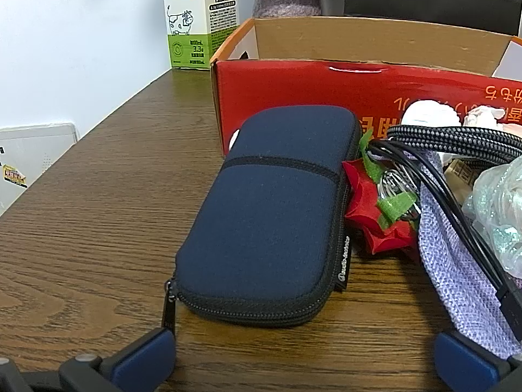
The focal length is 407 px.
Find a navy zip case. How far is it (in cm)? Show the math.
Position in the image: (268, 219)
Edges: (196, 214), (346, 228)
Span in pixels = sqrt((346 - 196)^2 + (228 - 214)^2) = 151 px
True span: about 6.6 cm
Depth = focal length * true span / span in pixels = 407 * 6.6 / 151 = 17.8 cm
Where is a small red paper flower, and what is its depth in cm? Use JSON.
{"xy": [371, 213], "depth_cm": 17.9}
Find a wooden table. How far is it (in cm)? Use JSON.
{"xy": [39, 252], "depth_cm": 20.1}
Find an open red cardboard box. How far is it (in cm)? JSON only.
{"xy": [412, 77], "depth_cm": 22.7}
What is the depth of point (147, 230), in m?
0.216
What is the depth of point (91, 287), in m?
0.180
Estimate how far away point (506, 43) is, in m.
0.414
